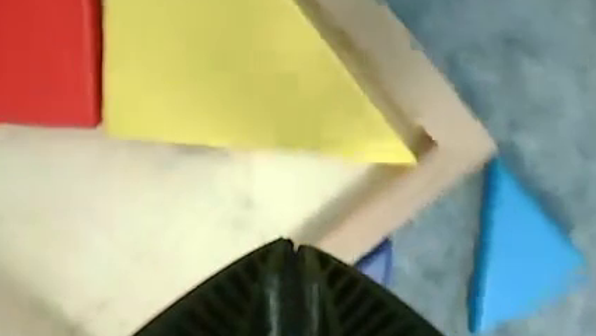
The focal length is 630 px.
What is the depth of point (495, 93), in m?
0.148
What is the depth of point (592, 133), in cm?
15.2
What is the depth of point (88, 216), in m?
0.151
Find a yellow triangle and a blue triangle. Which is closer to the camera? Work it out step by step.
Yellow triangle: at (216, 62), depth ≈ 13.3 cm
Blue triangle: at (530, 262), depth ≈ 15.3 cm
Compare the depths: 13.3 < 15.3
Closer to the camera: yellow triangle
